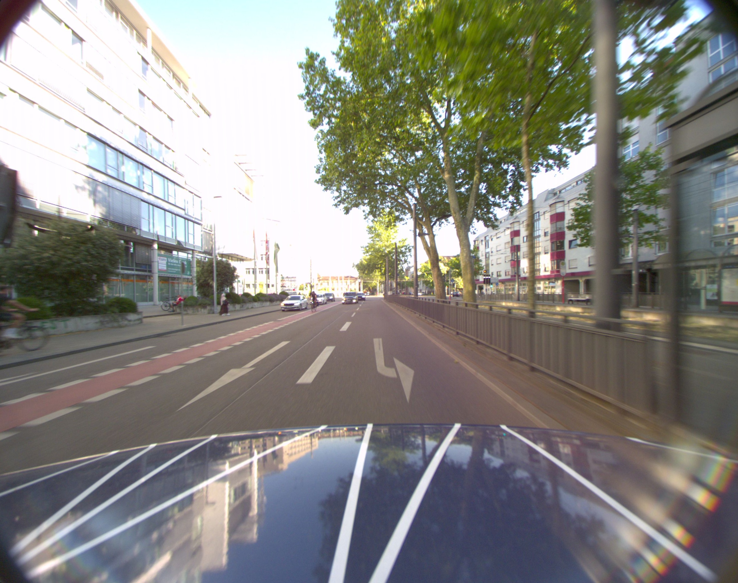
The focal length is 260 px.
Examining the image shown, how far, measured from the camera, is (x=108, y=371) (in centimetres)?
624

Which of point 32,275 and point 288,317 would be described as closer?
point 32,275

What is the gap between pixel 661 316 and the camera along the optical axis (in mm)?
12249

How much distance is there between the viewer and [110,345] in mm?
9056

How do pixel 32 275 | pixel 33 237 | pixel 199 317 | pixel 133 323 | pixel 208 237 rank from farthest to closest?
1. pixel 208 237
2. pixel 199 317
3. pixel 133 323
4. pixel 33 237
5. pixel 32 275

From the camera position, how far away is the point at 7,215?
22.4 feet

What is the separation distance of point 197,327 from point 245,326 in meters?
2.24

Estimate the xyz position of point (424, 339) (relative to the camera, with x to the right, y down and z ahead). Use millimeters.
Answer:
(1784, 1495, 8536)

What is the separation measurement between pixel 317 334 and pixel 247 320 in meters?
8.77

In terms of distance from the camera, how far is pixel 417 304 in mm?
13632

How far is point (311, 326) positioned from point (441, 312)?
6725 mm

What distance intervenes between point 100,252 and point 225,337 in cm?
660

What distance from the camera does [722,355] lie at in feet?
16.4

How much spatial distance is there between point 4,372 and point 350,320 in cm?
1167

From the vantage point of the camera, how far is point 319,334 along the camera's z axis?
1030cm

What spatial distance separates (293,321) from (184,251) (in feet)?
75.0

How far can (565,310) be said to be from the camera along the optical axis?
1826 centimetres

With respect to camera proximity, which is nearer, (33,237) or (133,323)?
(33,237)

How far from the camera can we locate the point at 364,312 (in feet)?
64.8

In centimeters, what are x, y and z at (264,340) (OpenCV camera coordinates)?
(-389, 169, 949)

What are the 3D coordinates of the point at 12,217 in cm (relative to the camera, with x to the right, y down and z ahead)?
(-950, -203, 688)

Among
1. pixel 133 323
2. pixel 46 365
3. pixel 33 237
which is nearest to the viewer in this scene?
pixel 46 365

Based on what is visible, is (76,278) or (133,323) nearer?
(76,278)
